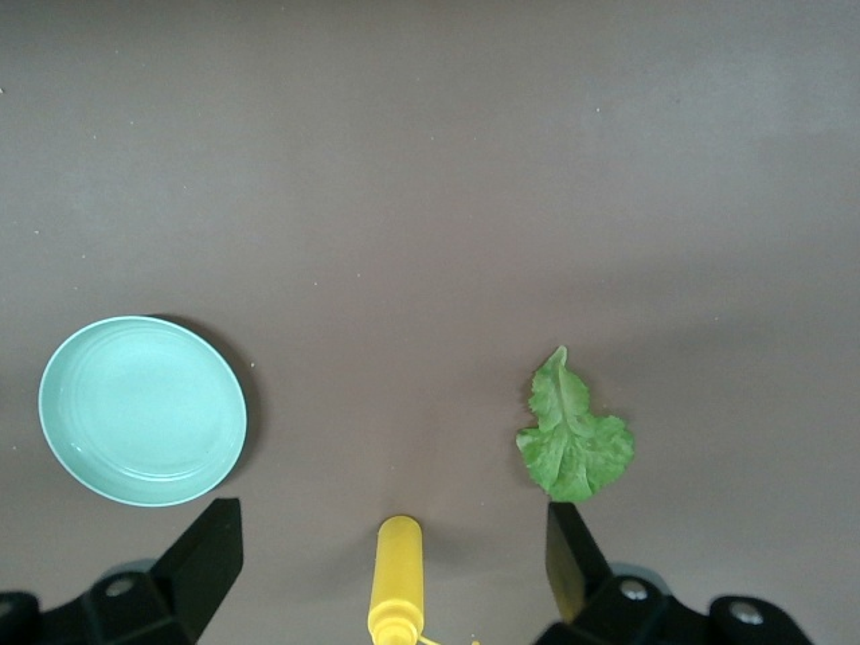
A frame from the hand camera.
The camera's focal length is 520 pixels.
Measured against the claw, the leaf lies right.
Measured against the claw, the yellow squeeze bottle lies left.
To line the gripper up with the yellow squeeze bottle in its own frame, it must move 21.2 centimeters down.
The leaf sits 55.1 centimeters from the camera.
